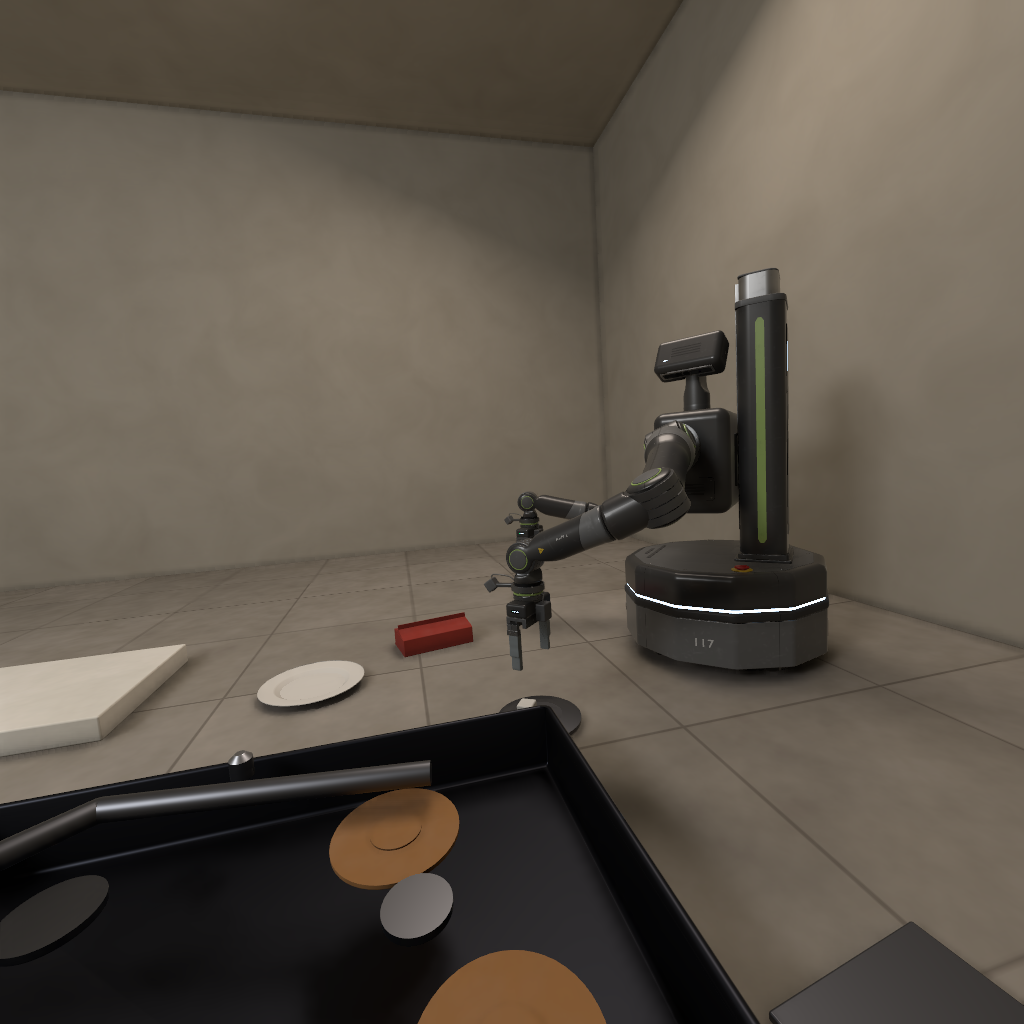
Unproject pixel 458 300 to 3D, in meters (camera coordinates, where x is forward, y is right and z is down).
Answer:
(3.227, -0.358, -1.416)

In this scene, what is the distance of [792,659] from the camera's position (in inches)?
44.66

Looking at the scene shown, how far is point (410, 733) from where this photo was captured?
80.2 cm

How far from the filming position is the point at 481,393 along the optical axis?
331.5 centimetres

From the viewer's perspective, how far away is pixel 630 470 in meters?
3.217

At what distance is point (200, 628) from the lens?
6.025 feet

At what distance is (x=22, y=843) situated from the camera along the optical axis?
52.8 cm

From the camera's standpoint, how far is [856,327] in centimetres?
160.0

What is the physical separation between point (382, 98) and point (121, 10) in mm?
1195

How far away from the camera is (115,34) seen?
2300mm

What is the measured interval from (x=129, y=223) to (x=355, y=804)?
3.489m

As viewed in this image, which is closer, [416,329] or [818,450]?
[818,450]

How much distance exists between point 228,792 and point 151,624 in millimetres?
1728

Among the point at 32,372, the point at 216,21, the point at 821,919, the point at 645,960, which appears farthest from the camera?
the point at 32,372

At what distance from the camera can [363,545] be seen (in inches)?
126.56

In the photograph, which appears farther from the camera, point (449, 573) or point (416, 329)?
point (416, 329)

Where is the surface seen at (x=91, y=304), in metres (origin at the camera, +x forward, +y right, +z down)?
(2.750, -2.400, -1.184)

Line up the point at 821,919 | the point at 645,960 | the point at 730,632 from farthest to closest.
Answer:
1. the point at 730,632
2. the point at 821,919
3. the point at 645,960

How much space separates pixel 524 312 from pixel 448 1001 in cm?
344.6

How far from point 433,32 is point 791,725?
129.53 inches

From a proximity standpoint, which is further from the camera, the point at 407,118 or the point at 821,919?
the point at 407,118

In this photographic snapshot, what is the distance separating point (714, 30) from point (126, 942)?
3.339 metres

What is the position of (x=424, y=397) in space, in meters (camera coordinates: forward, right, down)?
(3.227, -0.586, -0.767)
